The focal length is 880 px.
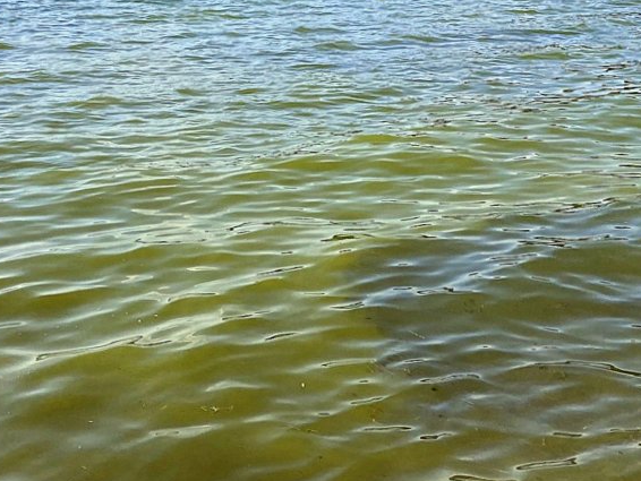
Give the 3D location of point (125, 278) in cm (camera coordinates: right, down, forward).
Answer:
(-149, 29, 660)

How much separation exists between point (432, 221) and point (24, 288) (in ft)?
11.8

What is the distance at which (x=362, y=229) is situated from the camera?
7.70 meters

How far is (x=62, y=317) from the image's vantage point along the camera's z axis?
5.92 meters

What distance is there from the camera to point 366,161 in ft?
32.3

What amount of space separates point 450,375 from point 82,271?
3.08 meters

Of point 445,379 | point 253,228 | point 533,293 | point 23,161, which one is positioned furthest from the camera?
point 23,161

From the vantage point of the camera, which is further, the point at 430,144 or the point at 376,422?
the point at 430,144

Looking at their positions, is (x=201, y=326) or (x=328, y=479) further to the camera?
(x=201, y=326)

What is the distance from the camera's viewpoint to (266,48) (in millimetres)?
17906

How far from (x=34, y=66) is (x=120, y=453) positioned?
1293 centimetres

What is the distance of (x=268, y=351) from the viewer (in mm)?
5498

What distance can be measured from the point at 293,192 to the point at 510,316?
335 centimetres

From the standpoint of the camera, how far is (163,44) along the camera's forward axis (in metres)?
18.5

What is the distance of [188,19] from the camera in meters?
22.7

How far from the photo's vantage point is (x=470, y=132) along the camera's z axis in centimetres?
1103

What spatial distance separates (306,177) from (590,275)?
354cm

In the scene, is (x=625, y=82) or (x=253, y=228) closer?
(x=253, y=228)

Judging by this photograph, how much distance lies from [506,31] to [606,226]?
44.5ft

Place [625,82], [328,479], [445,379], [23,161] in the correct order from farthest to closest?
[625,82] > [23,161] > [445,379] > [328,479]

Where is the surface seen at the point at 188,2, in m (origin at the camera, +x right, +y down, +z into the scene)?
(-4.08, -7.32, 26.84)

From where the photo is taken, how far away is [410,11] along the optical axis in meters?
24.1

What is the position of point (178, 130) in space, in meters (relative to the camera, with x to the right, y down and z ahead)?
(-1.84, -1.41, 11.19)
